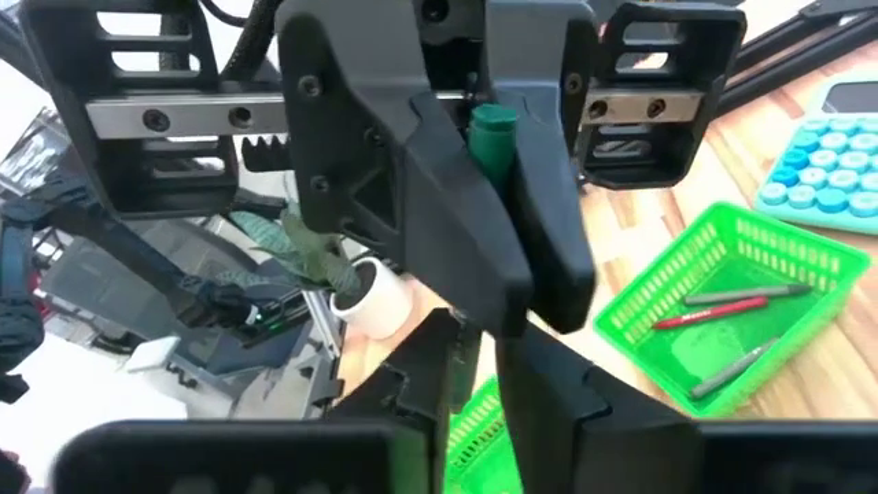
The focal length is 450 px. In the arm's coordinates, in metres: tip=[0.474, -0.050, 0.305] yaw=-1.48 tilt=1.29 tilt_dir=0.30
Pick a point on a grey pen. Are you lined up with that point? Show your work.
Grey pen: at (797, 288)
Where the gripper would land, going straight down: (476, 325)
Error right in the image ≈ 0.126 m
Error up in the image ≈ 0.168 m
Image right, in the arm's axes = (cos(yaw), sin(yaw)) = (cos(-1.48), sin(-1.48)) = (0.091, -0.996)
Image up, in the arm's axes = (-sin(yaw), cos(yaw)) = (0.996, 0.091)
Move = error right · image right + error up · image up = 0.126 · (0.091, -0.996) + 0.168 · (0.996, 0.091) = (0.179, -0.110) m
New position = tip + move = (0.474, -0.050) + (0.179, -0.110) = (0.653, -0.160) m
Length of the move = √(0.179² + (-0.110)²) = 0.210 m
Lined up (within 0.02 m)? 0.210 ≥ 0.02, so no
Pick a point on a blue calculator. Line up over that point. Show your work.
Blue calculator: at (818, 191)
Where the gripper would land, going straight down: (476, 325)
Error right in the image ≈ 0.180 m
Error up in the image ≈ 0.235 m
Image right, in the arm's axes = (cos(yaw), sin(yaw)) = (cos(-1.48), sin(-1.48)) = (0.091, -0.996)
Image up, in the arm's axes = (-sin(yaw), cos(yaw)) = (0.996, 0.091)
Move = error right · image right + error up · image up = 0.180 · (0.091, -0.996) + 0.235 · (0.996, 0.091) = (0.250, -0.158) m
New position = tip + move = (0.474, -0.050) + (0.250, -0.158) = (0.724, -0.208) m
Length of the move = √(0.250² + (-0.158)²) = 0.296 m
Lined up before moving (within 0.02 m)? 0.296 ≥ 0.02, so no
